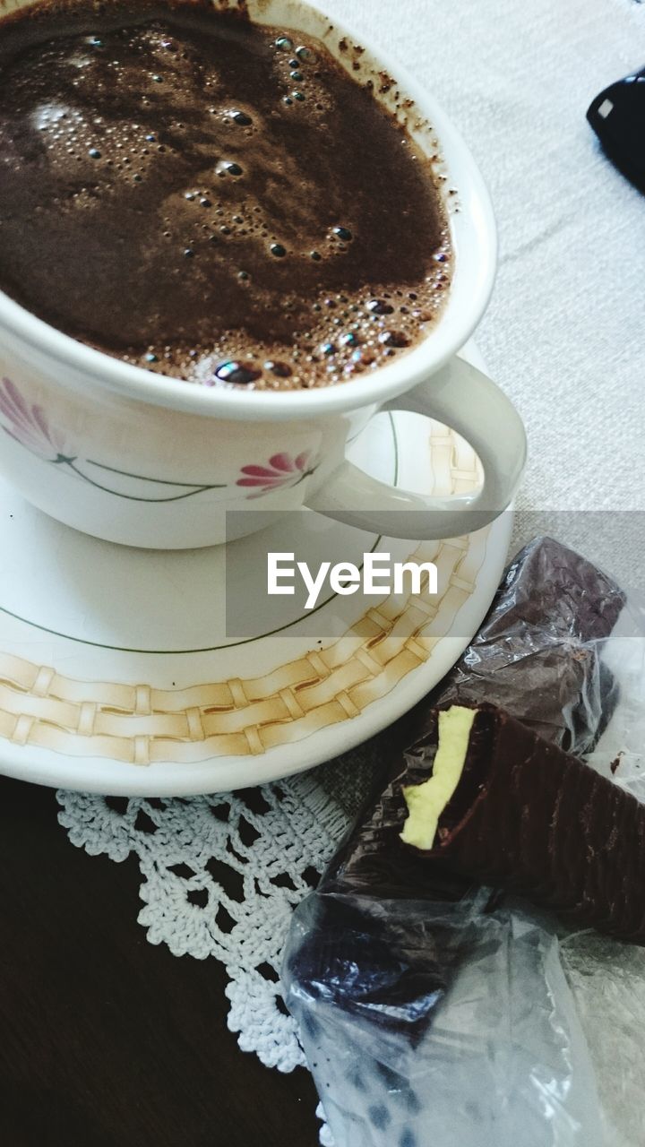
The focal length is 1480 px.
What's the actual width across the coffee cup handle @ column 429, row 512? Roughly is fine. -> Approximately 3 cm.
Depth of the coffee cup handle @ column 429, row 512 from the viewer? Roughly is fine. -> Roughly 27 cm from the viewpoint.
